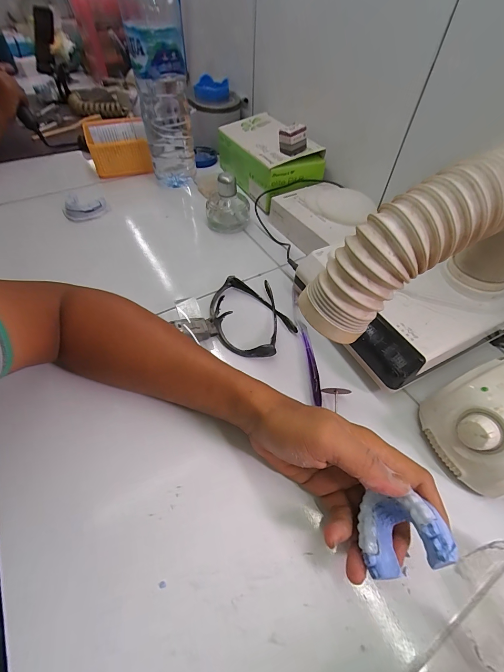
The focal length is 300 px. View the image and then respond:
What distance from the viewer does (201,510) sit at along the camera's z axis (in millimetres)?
264

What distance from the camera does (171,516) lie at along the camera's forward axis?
261mm

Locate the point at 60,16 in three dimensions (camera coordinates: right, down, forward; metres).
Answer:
(-0.986, -1.651, 1.556)

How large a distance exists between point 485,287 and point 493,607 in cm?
28.3

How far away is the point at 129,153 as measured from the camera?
2.115ft

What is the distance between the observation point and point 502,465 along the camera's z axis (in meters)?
0.25

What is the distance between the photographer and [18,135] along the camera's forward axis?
75.5 cm

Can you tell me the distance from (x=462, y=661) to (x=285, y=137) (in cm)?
63.2

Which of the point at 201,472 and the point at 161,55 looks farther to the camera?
the point at 161,55

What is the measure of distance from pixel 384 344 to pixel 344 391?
6.4 centimetres

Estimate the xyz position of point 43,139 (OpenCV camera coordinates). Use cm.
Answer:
(-49.5, -46.7, 71.5)

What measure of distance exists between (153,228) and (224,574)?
0.68 m

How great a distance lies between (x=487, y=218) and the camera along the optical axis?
201 mm

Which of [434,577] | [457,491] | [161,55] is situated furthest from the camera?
[161,55]

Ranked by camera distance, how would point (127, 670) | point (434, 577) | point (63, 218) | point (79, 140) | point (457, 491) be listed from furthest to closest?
point (79, 140)
point (63, 218)
point (457, 491)
point (434, 577)
point (127, 670)

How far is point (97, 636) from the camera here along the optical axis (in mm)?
213

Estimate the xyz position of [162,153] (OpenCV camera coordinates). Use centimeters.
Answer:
(-18.1, -37.0, 61.0)

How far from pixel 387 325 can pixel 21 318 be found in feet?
1.15

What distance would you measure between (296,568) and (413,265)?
249 mm

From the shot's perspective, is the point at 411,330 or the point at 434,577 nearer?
the point at 434,577

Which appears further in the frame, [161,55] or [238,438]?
[161,55]

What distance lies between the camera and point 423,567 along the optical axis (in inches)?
9.58

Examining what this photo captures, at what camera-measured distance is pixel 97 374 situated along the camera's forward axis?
1.021ft
